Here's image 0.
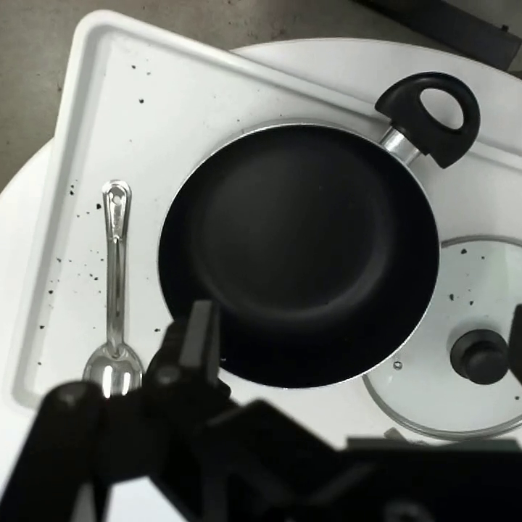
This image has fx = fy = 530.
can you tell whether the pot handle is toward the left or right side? right
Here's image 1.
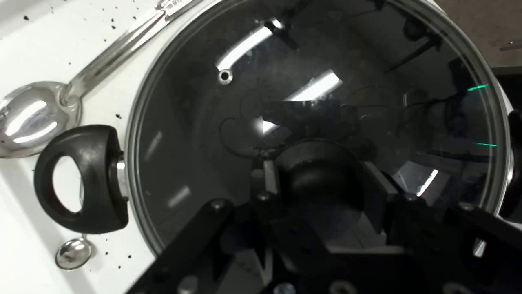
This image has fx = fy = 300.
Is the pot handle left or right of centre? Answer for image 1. left
